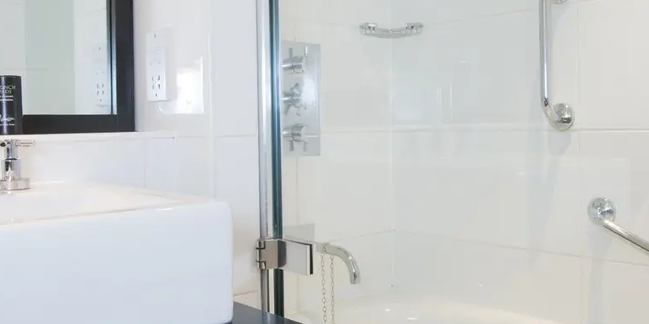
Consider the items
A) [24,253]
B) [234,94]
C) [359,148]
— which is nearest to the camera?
[24,253]

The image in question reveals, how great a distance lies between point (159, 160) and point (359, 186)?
54 cm

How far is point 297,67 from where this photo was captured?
1.48 meters

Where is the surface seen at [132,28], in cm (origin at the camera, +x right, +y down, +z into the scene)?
(-43, -30, 146)

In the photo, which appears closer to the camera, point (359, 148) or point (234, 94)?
point (234, 94)

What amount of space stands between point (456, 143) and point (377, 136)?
0.20m

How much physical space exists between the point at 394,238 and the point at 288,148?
0.45 meters

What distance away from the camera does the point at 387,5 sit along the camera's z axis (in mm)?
1742

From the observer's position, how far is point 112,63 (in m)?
1.43

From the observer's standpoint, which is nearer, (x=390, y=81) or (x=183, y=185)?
(x=183, y=185)

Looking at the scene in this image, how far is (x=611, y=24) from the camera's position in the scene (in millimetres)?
1346

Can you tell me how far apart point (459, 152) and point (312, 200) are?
0.40 metres

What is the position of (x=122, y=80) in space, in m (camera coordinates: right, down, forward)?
(-0.45, -0.18, 1.44)

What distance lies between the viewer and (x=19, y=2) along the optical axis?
132 cm

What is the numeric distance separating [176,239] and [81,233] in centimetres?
12

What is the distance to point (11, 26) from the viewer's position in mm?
1310

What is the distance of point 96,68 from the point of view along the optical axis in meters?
1.43

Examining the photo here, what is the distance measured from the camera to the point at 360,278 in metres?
1.64

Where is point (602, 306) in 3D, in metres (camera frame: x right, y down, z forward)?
(0.57, 0.29, 1.35)

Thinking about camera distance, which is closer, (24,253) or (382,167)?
(24,253)

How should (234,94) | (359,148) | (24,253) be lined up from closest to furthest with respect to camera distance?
(24,253) → (234,94) → (359,148)

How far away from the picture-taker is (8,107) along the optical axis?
1192 mm

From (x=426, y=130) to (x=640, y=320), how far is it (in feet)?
2.27
